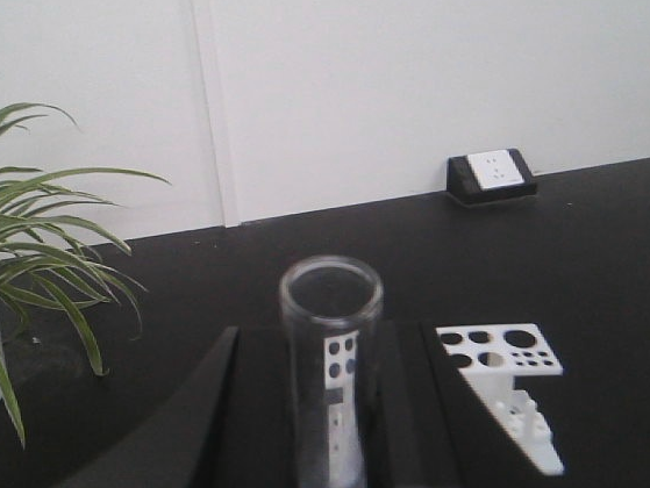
Input: Is the point at 577,40 nearer to the camera than the point at 181,0, or the other way round?
A) the point at 181,0
B) the point at 577,40
Output: A) the point at 181,0
Input: The point at 629,189 closer than 60 inches to the lens?
A) No
B) Yes
Output: B) Yes
Input: The point at 448,100: less than 30 inches from camera?
A) No
B) Yes
Output: A) No
Input: Find the distance between the point at 241,155 and the point at 181,0.
A) 10.3 inches
B) 19.2 inches
Output: A) 10.3 inches
Input: What's the length of the vector from the point at 629,189 to the point at 573,219?
A) 7.2 inches
B) 12.0 inches
Output: A) 7.2 inches
